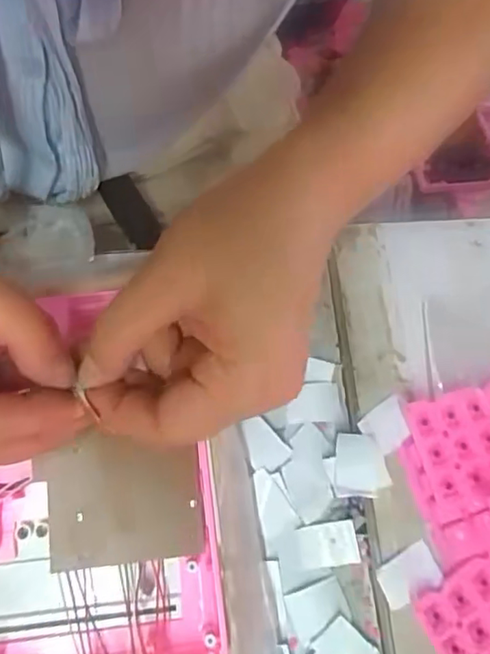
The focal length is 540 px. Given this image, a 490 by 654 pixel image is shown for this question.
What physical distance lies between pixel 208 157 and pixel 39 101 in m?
0.154

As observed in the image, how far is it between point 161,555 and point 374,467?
0.372ft

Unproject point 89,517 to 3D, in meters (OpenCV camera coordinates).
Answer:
(-0.071, 0.083, 0.248)

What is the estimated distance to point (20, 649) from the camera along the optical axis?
9.52 inches

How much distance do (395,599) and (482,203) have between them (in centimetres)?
59.1

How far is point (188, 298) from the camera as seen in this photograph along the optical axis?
0.191 m

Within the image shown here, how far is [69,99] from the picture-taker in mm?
234

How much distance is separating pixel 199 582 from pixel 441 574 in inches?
4.60

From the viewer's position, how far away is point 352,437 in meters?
0.294

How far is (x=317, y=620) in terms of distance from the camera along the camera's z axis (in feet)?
0.936

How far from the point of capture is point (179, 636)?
25.1cm

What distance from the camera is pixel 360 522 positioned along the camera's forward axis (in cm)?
29.8

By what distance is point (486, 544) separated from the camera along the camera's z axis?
0.286m

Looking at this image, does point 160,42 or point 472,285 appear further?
point 472,285

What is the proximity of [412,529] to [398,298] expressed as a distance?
116 mm

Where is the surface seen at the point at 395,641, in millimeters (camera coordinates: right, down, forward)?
(67, 143, 279)

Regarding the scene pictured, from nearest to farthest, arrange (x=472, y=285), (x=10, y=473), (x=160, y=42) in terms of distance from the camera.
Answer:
(x=160, y=42) < (x=10, y=473) < (x=472, y=285)

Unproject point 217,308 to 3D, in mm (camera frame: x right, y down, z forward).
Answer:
(-11, -8, 191)

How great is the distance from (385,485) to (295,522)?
0.161 ft

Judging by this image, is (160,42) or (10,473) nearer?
(160,42)

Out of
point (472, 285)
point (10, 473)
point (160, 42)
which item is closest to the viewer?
point (160, 42)

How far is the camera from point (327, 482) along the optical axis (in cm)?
29.7
